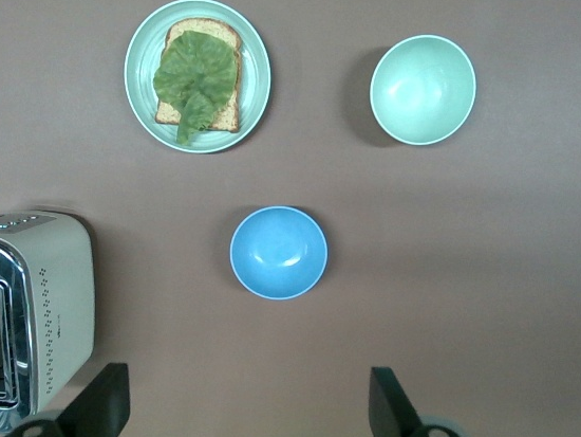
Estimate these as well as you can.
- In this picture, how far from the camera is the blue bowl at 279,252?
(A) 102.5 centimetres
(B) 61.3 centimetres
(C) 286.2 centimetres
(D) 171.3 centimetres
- (B)
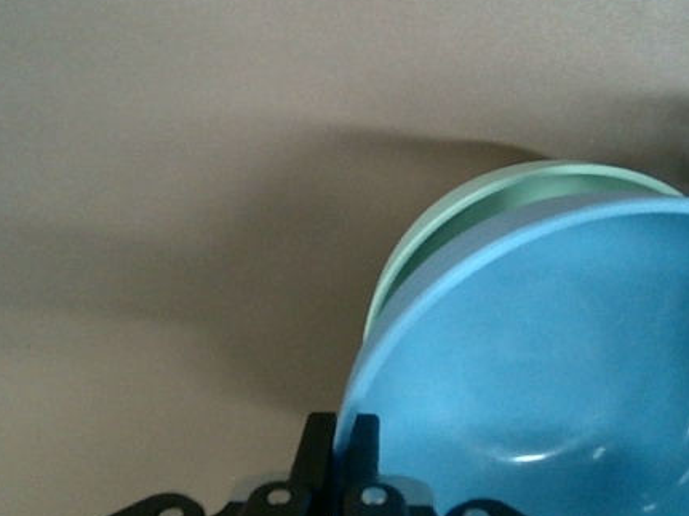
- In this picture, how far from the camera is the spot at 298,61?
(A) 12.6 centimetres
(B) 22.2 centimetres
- (B)
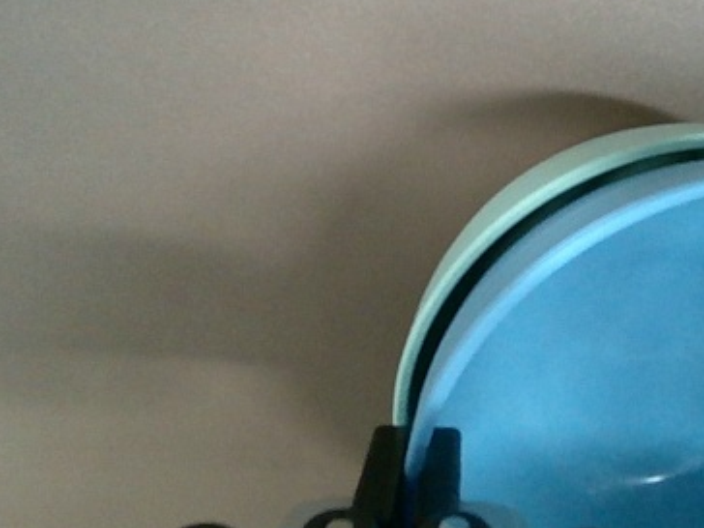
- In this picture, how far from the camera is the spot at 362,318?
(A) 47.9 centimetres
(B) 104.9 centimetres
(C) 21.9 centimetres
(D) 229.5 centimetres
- (C)
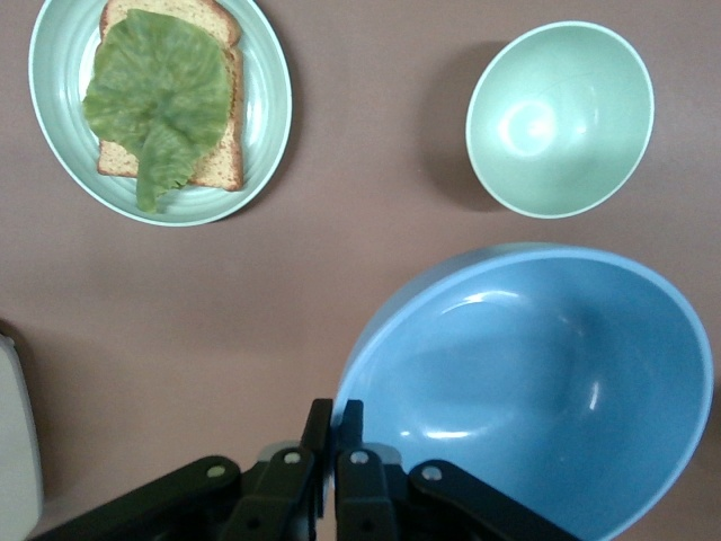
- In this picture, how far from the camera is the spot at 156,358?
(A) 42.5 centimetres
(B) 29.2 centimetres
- (A)
